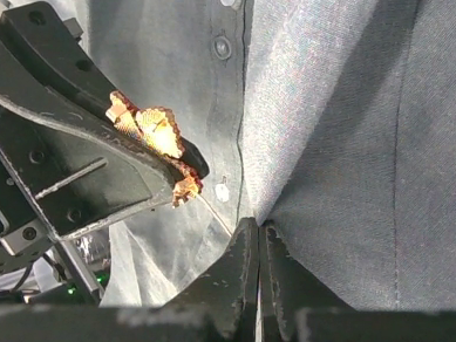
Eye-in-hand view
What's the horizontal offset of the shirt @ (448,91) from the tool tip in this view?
Right 2.4 in
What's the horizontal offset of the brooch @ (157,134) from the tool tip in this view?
Left 1.4 in
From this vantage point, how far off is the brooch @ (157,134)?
6.3 in
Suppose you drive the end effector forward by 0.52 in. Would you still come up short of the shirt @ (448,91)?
Yes
